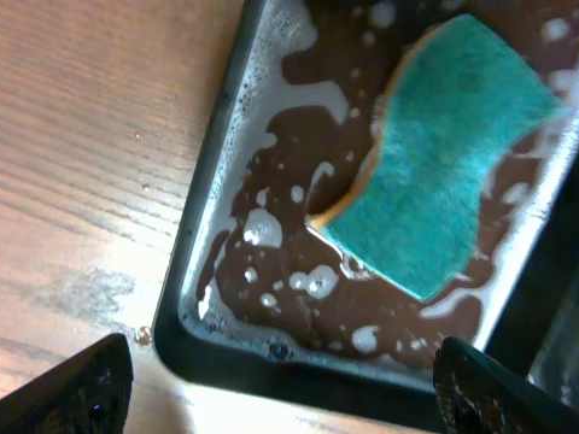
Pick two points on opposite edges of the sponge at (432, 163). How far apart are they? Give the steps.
Physical span: about 11.6 cm
Opposite edges: (368, 268), (506, 44)
Span in pixels = sqrt((506 - 368)^2 + (268 - 44)^2) = 263 px
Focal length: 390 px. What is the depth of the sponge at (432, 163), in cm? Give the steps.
Distance from the camera = focal length * physical span / span in pixels = 390 * 11.6 / 263 = 17.2 cm
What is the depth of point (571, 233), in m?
0.19
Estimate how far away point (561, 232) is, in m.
0.20
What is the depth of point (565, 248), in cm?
19.4
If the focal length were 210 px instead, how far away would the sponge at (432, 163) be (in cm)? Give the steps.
Distance from the camera = focal length * physical span / span in pixels = 210 * 11.6 / 263 = 9.3 cm
